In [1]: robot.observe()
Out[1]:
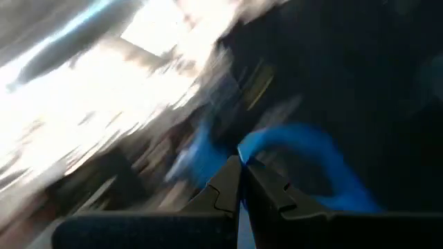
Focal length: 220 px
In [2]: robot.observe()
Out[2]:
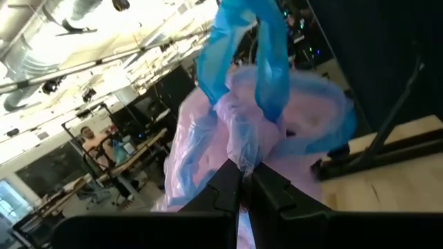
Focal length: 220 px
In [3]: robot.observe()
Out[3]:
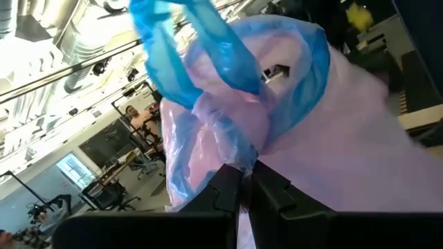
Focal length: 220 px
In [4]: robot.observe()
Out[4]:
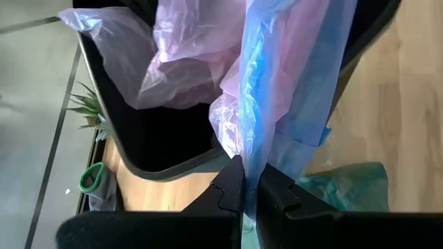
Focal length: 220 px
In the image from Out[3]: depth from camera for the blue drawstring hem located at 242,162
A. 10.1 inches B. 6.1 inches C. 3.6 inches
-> C. 3.6 inches
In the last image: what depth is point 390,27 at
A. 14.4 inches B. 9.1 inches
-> A. 14.4 inches
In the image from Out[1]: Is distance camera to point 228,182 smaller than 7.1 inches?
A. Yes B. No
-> A. Yes
